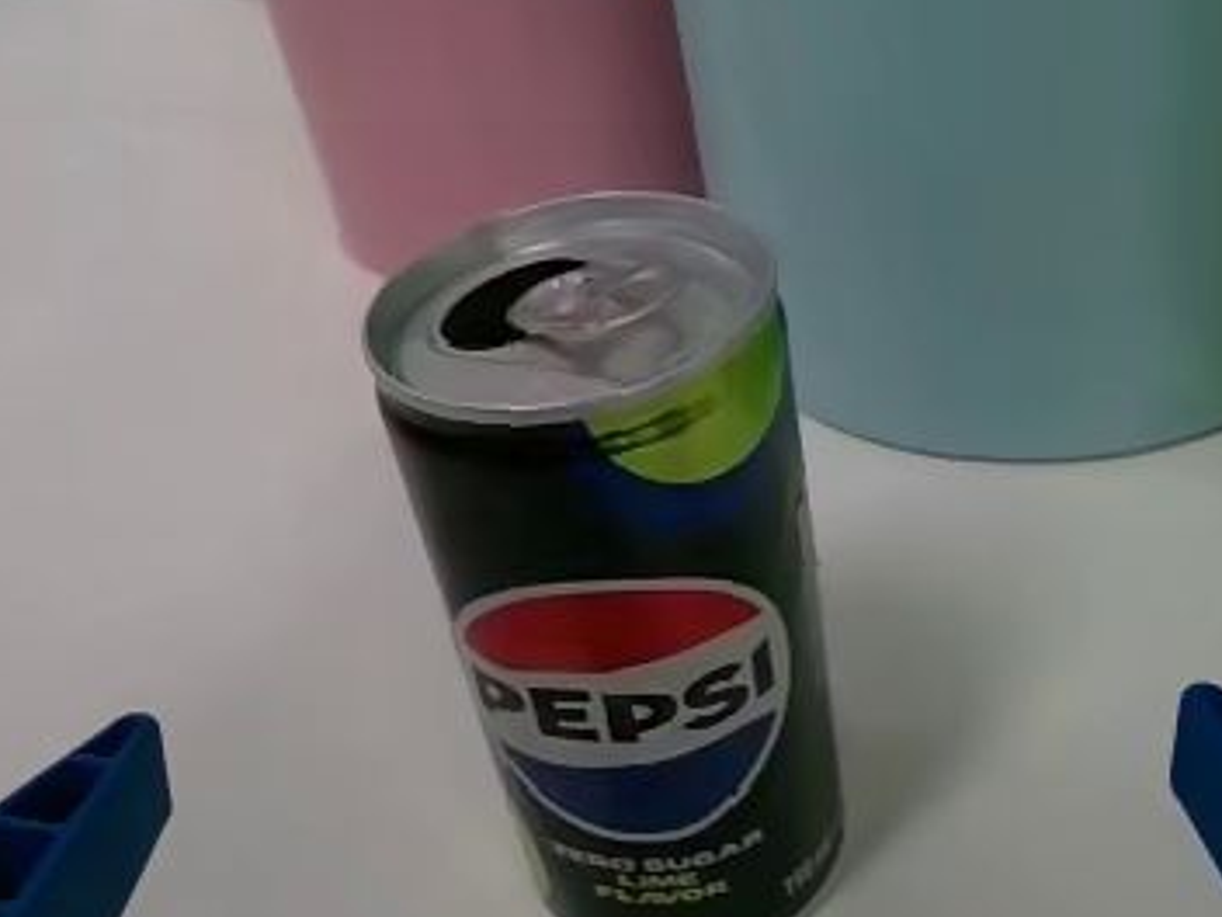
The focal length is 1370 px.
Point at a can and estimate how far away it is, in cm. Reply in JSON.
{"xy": [605, 463], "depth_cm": 15.3}
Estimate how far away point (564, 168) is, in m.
0.36
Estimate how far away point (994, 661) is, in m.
0.24
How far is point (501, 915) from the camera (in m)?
0.21
